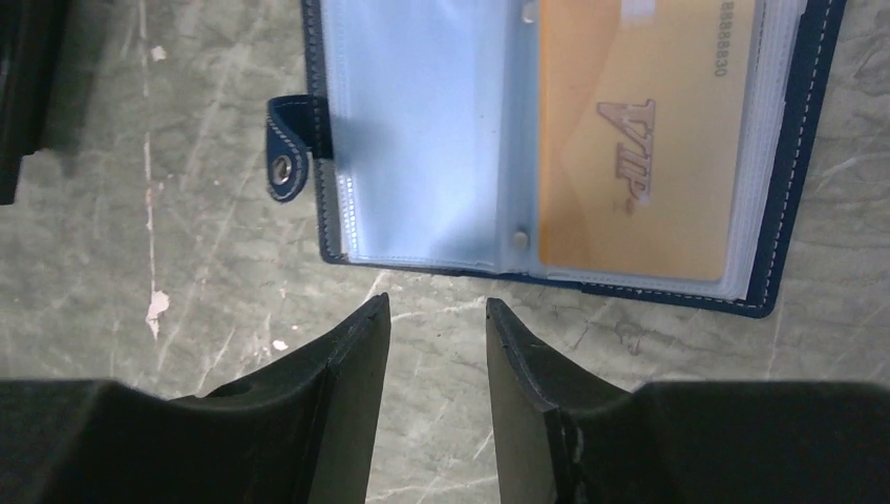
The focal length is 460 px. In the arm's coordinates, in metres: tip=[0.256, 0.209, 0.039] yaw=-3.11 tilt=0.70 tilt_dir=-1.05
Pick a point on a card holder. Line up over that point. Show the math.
Card holder: pixel (418, 128)
Spot straight below the gripper: (467, 279)
Gap right in the image ≈ -0.013 m
Gap up in the image ≈ 0.056 m
Image right, in the arm's axes = (cos(yaw), sin(yaw)) = (cos(-3.11), sin(-3.11)) = (-1.000, -0.032)
Image up, in the arm's axes = (-sin(yaw), cos(yaw)) = (0.032, -1.000)
Move = gap right × image right + gap up × image up = -0.013 × (-1.000, -0.032) + 0.056 × (0.032, -1.000) = (0.015, -0.056) m
Goal = tip + move = (0.256, 0.209) + (0.015, -0.056) = (0.271, 0.153) m
Distance to move = √(0.015² + (-0.056)²) = 0.058 m
Lined up before moving (within 0.02 m)? 0.058 ≥ 0.02, so no
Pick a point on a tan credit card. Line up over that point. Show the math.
Tan credit card: pixel (643, 58)
Spot straight below the gripper: (467, 279)
Gap right in the image ≈ 0.056 m
Gap up in the image ≈ 0.075 m
Image right, in the arm's axes = (cos(yaw), sin(yaw)) = (cos(-3.11), sin(-3.11)) = (-1.000, -0.032)
Image up, in the arm's axes = (-sin(yaw), cos(yaw)) = (0.032, -1.000)
Move = gap right × image right + gap up × image up = 0.056 × (-1.000, -0.032) + 0.075 × (0.032, -1.000) = (-0.054, -0.077) m
Goal = tip + move = (0.256, 0.209) + (-0.054, -0.077) = (0.202, 0.132) m
Distance to move = √((-0.054)² + (-0.077)²) = 0.094 m
Lined up before moving (within 0.02 m)? 0.094 ≥ 0.02, so no
